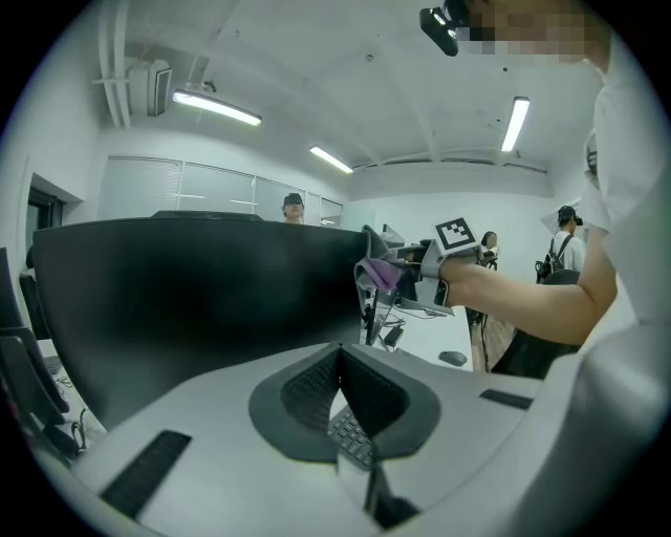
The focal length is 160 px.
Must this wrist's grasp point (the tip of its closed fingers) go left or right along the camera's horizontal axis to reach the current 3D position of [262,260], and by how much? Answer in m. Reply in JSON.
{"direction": "left", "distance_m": 0.107}

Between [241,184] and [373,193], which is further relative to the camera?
[373,193]

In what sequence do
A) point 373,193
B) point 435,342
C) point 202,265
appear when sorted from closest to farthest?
point 202,265, point 435,342, point 373,193

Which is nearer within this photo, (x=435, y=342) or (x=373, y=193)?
(x=435, y=342)

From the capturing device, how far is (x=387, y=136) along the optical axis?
2709 mm

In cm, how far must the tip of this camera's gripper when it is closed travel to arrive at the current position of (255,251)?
15.6

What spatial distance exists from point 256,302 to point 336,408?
1.187ft

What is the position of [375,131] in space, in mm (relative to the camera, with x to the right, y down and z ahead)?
(768, -2747, 2601)

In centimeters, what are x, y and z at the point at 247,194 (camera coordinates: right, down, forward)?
(-155.9, -124.9, 239.3)

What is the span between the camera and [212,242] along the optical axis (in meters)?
0.15

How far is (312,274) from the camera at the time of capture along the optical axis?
0.25 metres

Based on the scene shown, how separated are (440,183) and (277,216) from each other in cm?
375.5

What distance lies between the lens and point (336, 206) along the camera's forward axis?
4.29 metres

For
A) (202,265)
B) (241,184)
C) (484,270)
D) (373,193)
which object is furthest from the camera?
(373,193)

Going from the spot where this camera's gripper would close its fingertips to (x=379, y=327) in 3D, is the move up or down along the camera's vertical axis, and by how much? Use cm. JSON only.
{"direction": "down", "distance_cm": 16.4}

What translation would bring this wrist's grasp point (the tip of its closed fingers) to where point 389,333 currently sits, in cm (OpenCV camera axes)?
(23.1, 25.6, 57.5)

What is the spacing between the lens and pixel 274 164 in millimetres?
2621

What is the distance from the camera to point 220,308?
16.5 cm

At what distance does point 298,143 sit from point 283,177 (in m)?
0.92

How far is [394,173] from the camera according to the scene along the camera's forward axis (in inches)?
145.79

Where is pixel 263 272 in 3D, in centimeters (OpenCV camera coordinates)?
(-9.8, 0.7, 19.8)

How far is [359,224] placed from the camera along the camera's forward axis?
4.38 m

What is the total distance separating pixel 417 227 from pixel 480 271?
383.4 cm

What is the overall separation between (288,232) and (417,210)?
4020 millimetres

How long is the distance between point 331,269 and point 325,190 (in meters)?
4.05

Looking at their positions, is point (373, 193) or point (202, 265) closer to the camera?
point (202, 265)

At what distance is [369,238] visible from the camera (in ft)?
1.08
